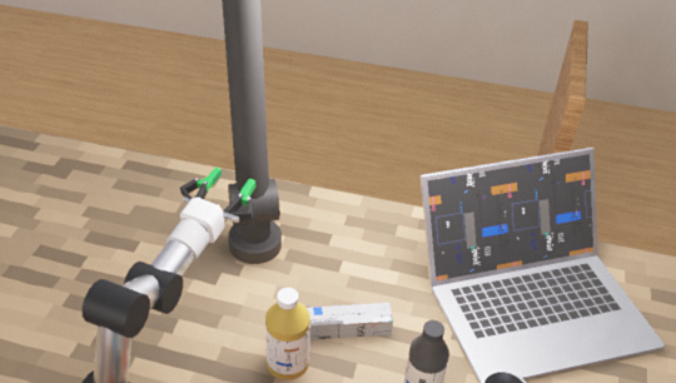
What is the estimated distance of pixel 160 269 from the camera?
1070 mm

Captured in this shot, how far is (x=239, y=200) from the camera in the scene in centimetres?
117.3

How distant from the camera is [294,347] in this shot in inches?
45.86

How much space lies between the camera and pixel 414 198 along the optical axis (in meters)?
2.946

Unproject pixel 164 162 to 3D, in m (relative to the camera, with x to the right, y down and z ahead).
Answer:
(-0.362, -0.062, 1.614)

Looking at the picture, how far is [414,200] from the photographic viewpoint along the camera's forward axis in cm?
293.6

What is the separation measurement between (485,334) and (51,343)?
2.327ft

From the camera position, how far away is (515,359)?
1254 mm

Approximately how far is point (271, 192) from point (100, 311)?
1.505ft

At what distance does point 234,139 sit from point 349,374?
0.423 metres

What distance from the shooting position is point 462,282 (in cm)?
137.7

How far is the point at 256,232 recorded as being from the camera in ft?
4.508

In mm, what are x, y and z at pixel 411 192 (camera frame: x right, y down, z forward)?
(275, 3, 2973)

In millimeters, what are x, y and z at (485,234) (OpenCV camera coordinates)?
(255, 75, 1375)

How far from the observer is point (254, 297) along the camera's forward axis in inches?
52.86
